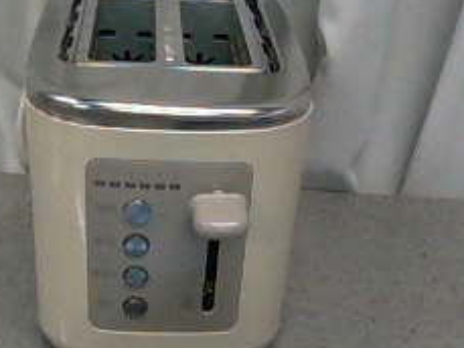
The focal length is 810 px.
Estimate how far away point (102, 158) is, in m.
0.401
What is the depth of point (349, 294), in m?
0.584
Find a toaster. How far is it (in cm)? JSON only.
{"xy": [167, 102], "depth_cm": 39.2}
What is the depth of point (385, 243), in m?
0.645
